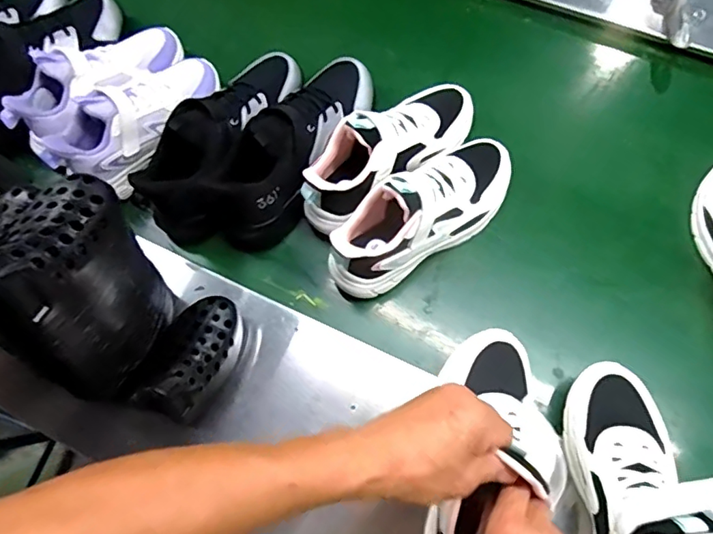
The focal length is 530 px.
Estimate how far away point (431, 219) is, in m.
0.566
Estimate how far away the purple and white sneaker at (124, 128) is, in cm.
67.9
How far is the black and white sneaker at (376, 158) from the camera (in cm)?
64.1
